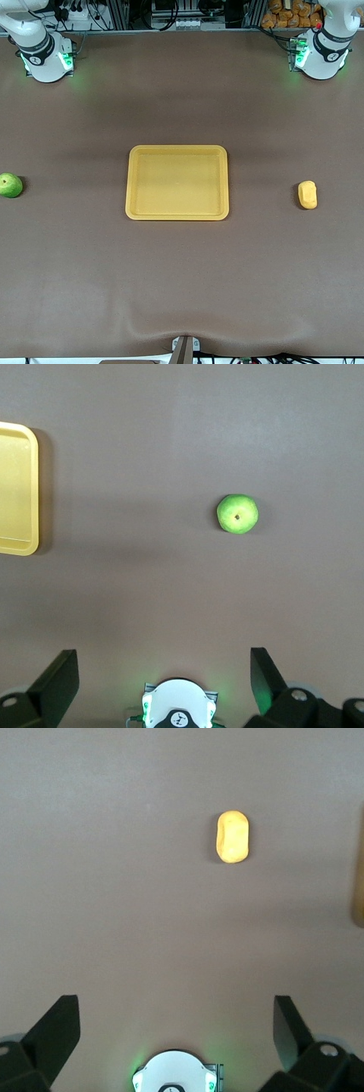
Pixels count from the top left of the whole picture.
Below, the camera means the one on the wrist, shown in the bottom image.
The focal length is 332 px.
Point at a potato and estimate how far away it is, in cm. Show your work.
Location: (232, 836)
Opposite edges: (232, 810), (232, 863)
Apparent size = 863 - 810 = 53 px
Physical size ~ 9.2 cm
Distance from the camera = focal length * physical size / apparent size = 332 * 9.2 / 53 = 57.6 cm
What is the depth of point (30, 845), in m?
0.625
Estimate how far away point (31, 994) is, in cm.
69.4
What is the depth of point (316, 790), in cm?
60.0
